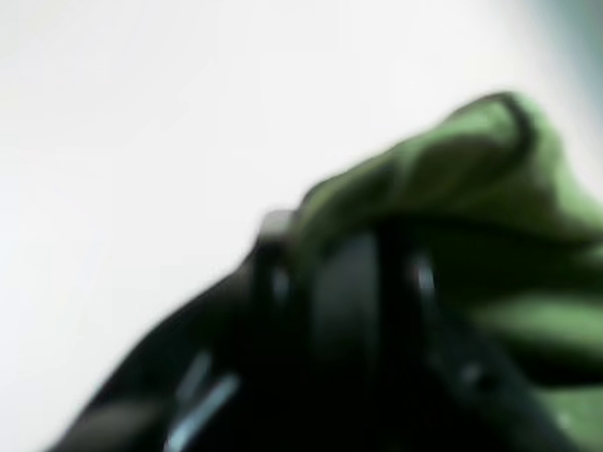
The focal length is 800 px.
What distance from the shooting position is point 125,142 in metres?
0.275

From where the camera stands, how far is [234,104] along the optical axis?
0.319 metres

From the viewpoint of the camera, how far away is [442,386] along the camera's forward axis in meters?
0.085

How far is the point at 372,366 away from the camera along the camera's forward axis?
96 mm

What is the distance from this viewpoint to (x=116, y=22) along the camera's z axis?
0.291 metres

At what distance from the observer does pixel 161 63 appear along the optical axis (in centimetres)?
29.9

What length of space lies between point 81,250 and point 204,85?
0.091 meters

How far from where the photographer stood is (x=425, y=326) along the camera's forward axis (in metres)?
0.094

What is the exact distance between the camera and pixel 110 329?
0.247 metres

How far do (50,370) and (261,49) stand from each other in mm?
169

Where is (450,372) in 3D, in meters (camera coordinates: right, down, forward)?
(0.017, 0.016, 0.087)

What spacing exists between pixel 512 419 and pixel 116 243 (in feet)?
0.652

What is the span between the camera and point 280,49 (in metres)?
0.349

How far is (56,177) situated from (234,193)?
7.1 cm

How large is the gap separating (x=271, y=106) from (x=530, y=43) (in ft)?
0.882

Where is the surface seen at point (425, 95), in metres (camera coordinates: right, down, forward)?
(0.064, -0.066, 0.419)

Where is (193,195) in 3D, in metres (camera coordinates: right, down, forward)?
(-0.038, -0.010, 0.288)
